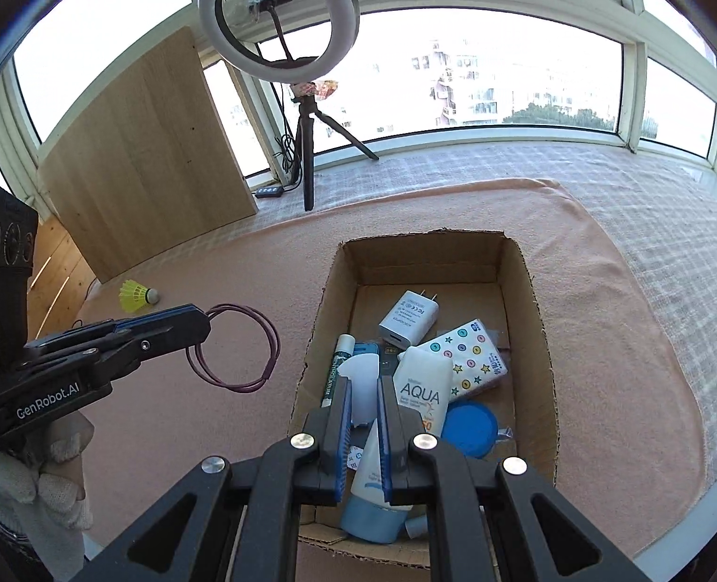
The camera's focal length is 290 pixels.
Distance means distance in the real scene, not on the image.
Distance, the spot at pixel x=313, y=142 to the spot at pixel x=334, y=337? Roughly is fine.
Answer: 34 cm or so.
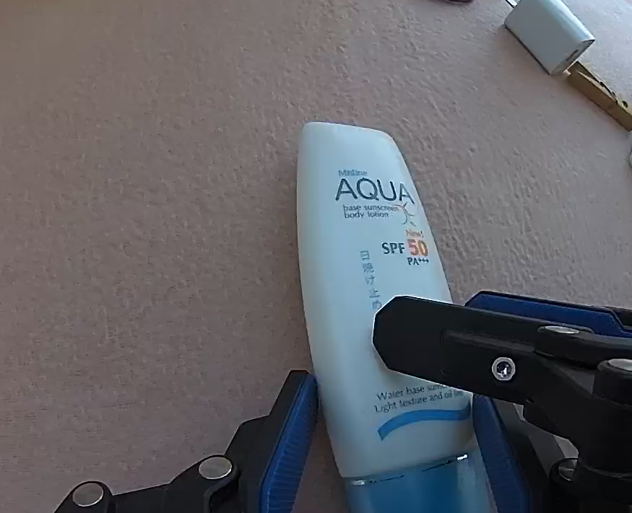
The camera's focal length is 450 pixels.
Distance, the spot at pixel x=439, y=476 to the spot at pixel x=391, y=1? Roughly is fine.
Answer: 23 cm or so.
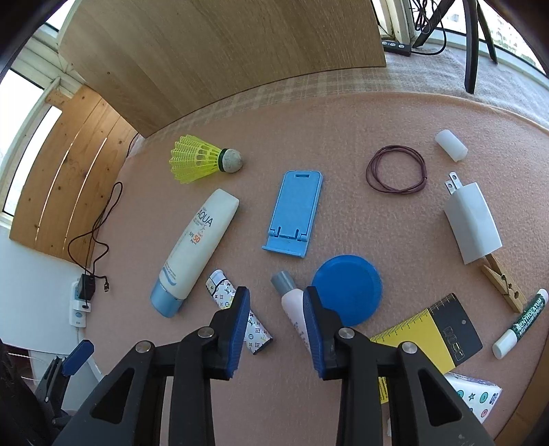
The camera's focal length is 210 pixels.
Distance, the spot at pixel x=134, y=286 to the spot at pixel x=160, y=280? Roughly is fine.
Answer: 12 cm or so.
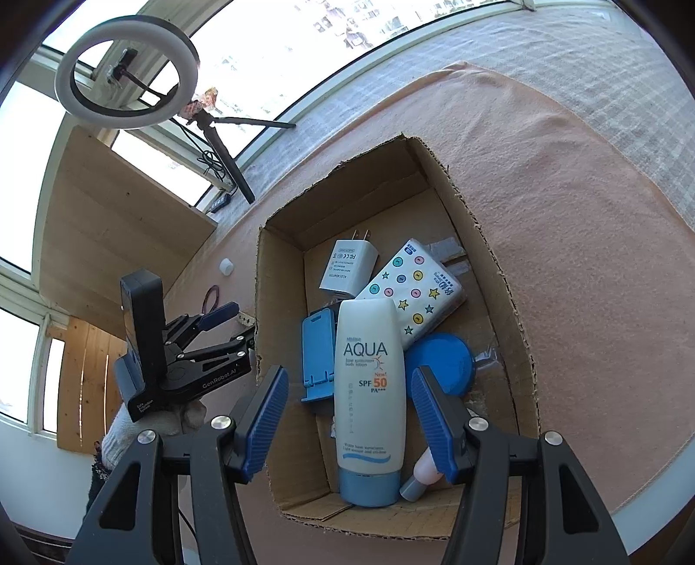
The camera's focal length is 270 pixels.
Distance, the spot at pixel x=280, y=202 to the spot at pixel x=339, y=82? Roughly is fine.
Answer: 31 cm or so.
